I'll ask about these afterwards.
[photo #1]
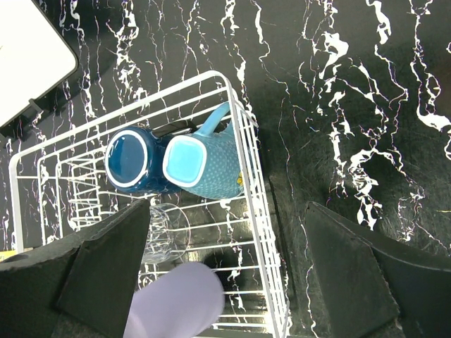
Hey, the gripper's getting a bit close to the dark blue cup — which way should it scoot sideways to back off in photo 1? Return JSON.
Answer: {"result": "right"}
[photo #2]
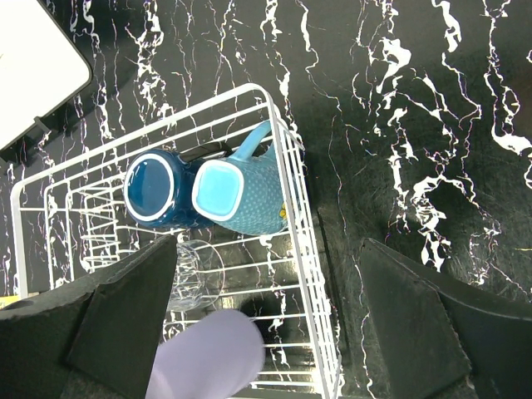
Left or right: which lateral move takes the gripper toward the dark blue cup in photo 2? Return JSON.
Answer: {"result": "left"}
